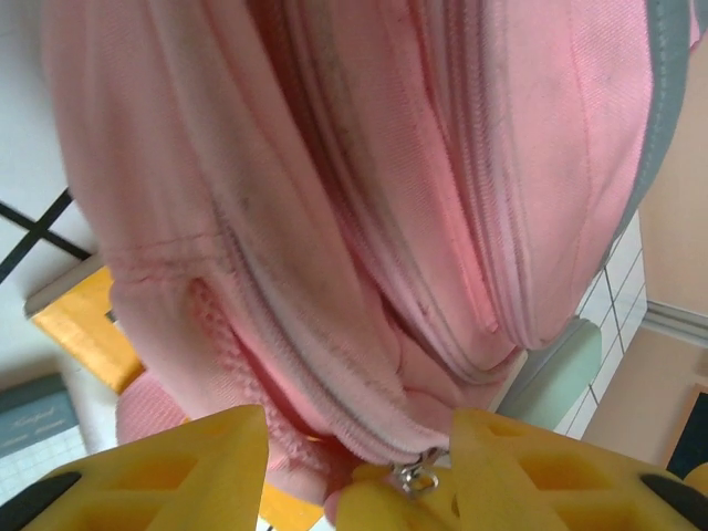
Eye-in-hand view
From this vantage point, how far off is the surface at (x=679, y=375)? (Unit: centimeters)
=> 76.0 centimeters
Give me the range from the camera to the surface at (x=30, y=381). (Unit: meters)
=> 0.154 meters
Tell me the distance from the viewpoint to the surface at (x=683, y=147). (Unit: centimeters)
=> 48.1 centimeters
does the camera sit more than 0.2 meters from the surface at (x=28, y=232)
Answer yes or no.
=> no
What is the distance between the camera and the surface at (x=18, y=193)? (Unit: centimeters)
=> 13.8 centimeters
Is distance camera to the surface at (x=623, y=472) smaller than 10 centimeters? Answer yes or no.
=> yes
